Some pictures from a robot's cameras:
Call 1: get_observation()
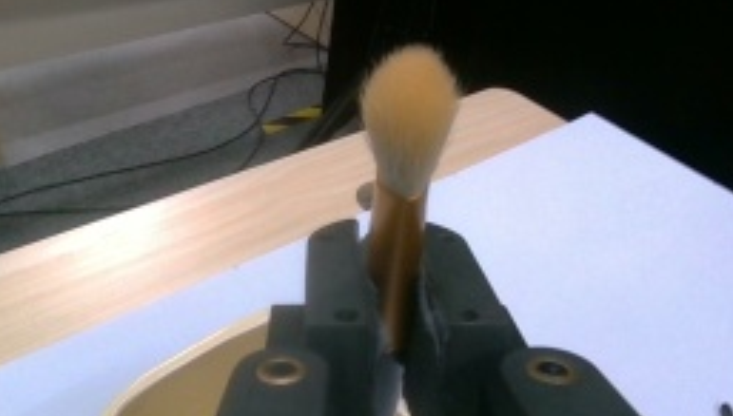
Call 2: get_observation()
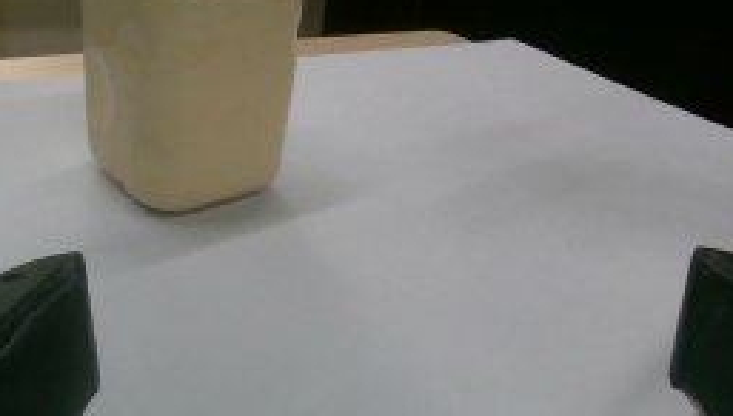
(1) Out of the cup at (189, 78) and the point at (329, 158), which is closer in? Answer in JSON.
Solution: {"value": "cup at (189, 78)"}
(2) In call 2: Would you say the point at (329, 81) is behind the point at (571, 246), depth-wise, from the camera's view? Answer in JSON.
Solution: {"value": true}
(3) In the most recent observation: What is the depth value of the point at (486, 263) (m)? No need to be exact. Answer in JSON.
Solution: {"value_m": 0.32}
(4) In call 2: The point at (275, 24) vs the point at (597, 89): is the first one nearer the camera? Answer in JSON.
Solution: {"value": true}
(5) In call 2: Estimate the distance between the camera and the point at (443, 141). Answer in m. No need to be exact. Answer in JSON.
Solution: {"value_m": 0.44}
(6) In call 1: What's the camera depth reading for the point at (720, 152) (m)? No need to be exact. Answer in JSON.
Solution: {"value_m": 1.11}
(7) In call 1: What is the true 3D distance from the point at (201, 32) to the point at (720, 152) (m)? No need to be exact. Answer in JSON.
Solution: {"value_m": 1.49}
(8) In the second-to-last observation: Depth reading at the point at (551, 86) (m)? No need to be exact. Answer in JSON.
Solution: {"value_m": 1.33}
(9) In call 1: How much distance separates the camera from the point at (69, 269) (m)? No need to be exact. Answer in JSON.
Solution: {"value_m": 0.37}
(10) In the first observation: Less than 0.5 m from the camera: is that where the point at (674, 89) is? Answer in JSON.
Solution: {"value": false}
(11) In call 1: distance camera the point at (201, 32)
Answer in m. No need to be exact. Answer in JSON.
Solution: {"value_m": 1.95}
